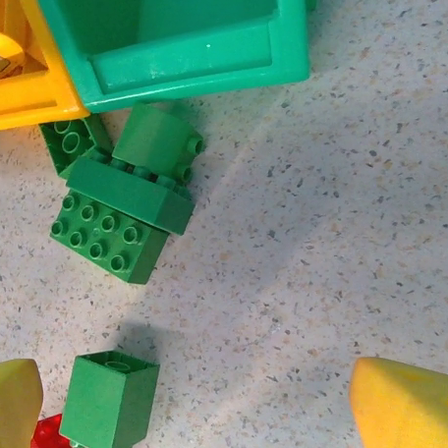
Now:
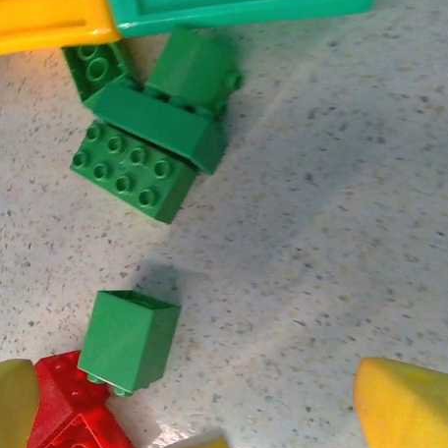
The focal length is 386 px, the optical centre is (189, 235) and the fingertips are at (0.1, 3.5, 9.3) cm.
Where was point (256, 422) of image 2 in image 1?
out of view
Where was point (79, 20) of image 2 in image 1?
[50, 101]
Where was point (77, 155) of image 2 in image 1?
[55, 224]
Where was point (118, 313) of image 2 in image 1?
[94, 377]
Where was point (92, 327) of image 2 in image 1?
[72, 393]
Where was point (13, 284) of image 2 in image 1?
[5, 347]
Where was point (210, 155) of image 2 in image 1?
[176, 218]
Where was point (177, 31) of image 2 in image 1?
[137, 107]
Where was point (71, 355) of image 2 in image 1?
[57, 418]
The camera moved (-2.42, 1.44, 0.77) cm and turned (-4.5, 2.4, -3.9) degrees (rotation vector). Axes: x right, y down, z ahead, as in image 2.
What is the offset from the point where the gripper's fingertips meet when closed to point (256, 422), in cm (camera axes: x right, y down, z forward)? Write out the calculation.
Same point in image 1: out of view, so can't triangulate
Estimated depth: about 17.8 cm
Right of the camera = (x - centre x) * depth / focal length = (256 - 189) * 17.8 / 386 = 3.1 cm
Down from the camera = (y - centre y) * depth / focal length = (422 - 235) * 17.8 / 386 = 8.6 cm
From the fingertips = (right, down, depth) - fingertips = (3.1, 8.6, 17.8) - (0.1, 3.5, 9.3) = (3.0, 5.1, 8.5) cm
Between the fingers? no
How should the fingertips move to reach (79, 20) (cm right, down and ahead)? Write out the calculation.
Same point in image 1: (50, 101)
Lens distortion: small
With the camera's turn undone = (50, 101) rotated by (4.5, -2.4, 3.9) degrees = (38, 53)
Parallax in x = 38 - 79 = -41 px
Pixels from centre = 38 - 189 = -151 px
Depth = (focal length * move right - pixels from centre * move ahead) / parallax = (386 * (-2.42) - (-151) * 0.77) / (-41) = (-934.12 - (-116.27)) / (-41) = -817.85 / (-41) = 19.9 cm
Right of the camera: about -5.8 cm
Down from the camera: about -11.2 cm
From the fingertips = (right, down, depth) - fingertips = (-5.8, -11.2, 19.9) - (0.1, 3.5, 9.3) = (-5.9, -14.7, 10.6) cm
Between the fingers? no
